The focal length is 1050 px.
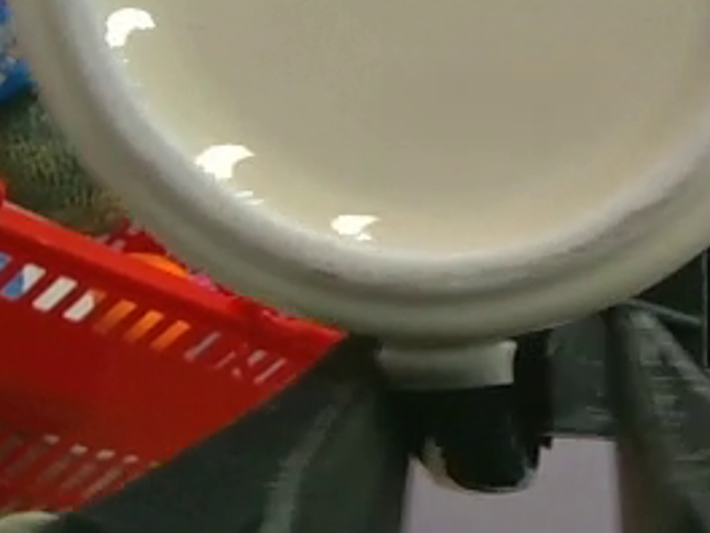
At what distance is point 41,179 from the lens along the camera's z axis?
0.66 meters

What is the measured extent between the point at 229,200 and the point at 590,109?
0.04 metres

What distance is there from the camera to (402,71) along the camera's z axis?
99mm

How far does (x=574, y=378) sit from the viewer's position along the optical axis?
0.18m

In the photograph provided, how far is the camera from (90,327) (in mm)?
522

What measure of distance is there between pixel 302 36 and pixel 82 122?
2.2cm

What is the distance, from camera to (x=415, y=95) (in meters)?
0.10

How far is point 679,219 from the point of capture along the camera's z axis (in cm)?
9.7

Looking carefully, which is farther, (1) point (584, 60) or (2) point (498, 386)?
(2) point (498, 386)

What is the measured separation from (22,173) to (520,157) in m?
0.60

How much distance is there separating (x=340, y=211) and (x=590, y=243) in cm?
2.4

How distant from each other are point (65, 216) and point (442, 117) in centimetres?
59.8

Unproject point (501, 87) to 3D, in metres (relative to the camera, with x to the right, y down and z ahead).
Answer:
(0.014, -0.017, 0.098)

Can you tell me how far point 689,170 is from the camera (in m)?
0.09

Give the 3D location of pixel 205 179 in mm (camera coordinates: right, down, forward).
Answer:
(-14, -8, 102)

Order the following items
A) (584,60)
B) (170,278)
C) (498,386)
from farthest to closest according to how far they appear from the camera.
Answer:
(170,278)
(498,386)
(584,60)

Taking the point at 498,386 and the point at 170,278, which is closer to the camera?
the point at 498,386

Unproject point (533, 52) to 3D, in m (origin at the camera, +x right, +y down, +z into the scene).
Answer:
(0.017, -0.020, 0.097)

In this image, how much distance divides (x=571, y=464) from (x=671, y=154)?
2.636 feet

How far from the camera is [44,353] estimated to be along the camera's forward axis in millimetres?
530

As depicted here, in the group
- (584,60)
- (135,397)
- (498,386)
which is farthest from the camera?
(135,397)

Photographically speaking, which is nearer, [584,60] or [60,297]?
[584,60]

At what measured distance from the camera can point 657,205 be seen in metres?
0.10
